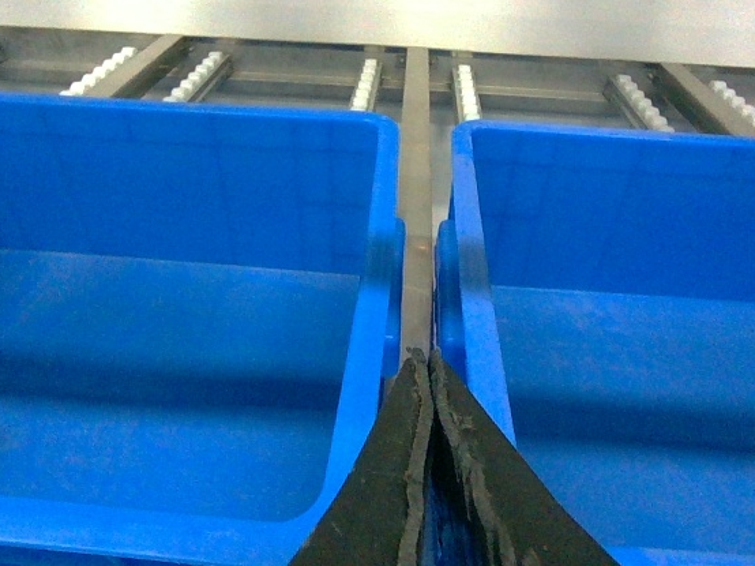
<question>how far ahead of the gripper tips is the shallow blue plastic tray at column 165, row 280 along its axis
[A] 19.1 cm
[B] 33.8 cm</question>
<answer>[B]</answer>
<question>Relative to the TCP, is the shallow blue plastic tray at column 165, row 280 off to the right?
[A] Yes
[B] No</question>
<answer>[B]</answer>
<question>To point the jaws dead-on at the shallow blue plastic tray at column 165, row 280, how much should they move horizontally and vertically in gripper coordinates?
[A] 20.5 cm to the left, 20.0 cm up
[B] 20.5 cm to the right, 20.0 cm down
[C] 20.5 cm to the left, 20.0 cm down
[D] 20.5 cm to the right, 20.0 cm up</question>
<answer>[C]</answer>
